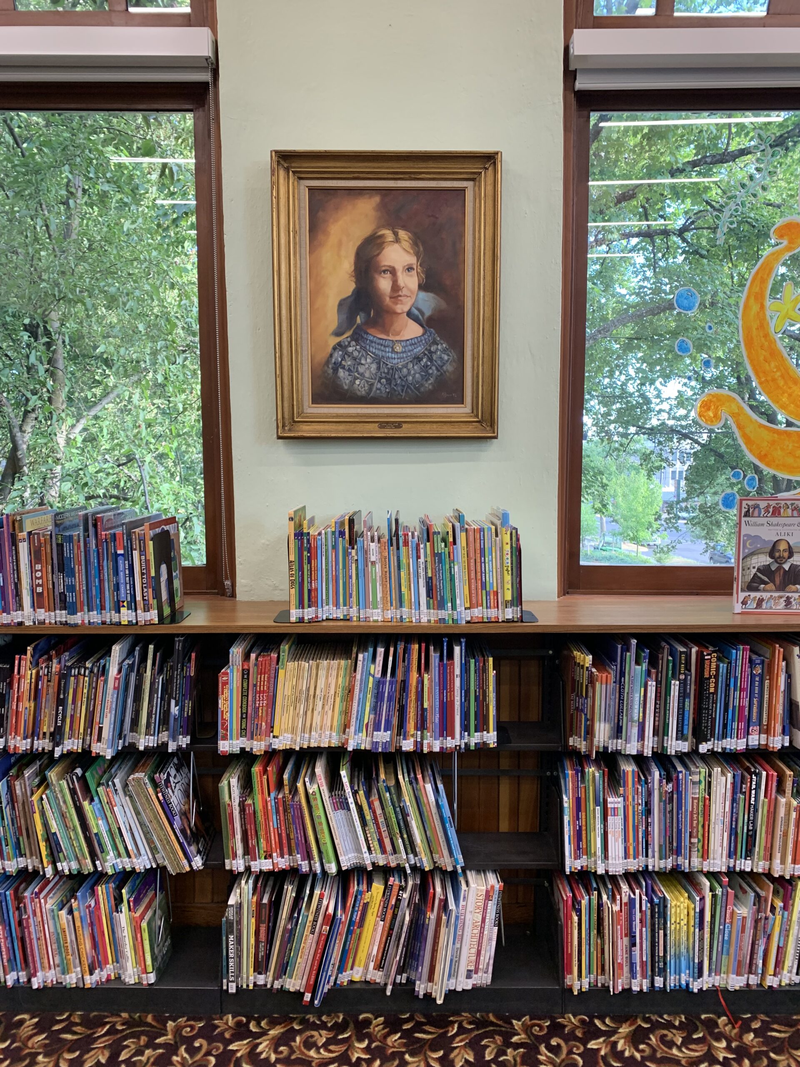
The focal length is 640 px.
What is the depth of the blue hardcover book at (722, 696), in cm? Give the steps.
Endpoints: (722, 654), (720, 751)
Real size ~ 26.7 cm
Size in pixels = sqrt((722 - 720)**2 + (751 - 654)**2) = 97 px
Depth = focal length * real size / size in pixels = 640 * 26.7 / 97 = 176.2 cm
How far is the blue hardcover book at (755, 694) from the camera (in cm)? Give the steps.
Endpoints: (757, 654), (753, 749)
Real size ~ 26.1 cm
Size in pixels = sqrt((757 - 753)**2 + (749 - 654)**2) = 95 px
Depth = focal length * real size / size in pixels = 640 * 26.1 / 95 = 175.8 cm
